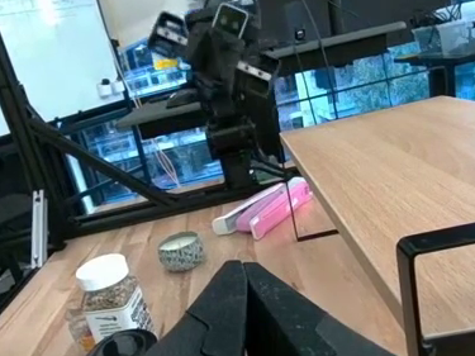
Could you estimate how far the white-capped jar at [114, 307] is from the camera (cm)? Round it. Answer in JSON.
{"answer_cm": 35}
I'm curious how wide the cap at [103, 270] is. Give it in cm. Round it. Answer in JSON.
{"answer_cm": 4}
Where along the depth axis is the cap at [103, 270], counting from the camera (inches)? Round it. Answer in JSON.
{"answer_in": 14}
